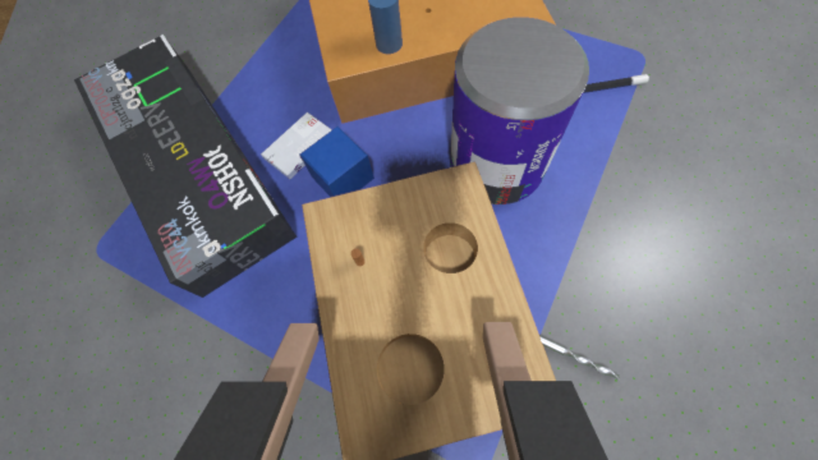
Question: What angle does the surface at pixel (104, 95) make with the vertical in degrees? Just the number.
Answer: 90

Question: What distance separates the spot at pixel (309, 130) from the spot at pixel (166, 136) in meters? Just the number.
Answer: 0.106

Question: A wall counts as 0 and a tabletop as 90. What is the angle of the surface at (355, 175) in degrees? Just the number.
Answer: 0

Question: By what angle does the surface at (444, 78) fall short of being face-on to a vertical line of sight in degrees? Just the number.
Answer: 90

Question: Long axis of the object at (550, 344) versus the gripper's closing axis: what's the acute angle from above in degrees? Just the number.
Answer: 27

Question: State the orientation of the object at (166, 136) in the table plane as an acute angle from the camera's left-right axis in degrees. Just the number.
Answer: 55

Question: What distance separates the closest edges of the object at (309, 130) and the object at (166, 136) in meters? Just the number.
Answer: 0.012

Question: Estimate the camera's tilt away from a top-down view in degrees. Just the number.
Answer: 23

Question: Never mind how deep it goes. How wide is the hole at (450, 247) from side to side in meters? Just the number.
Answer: 0.031

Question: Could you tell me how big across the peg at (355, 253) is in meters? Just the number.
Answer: 0.005

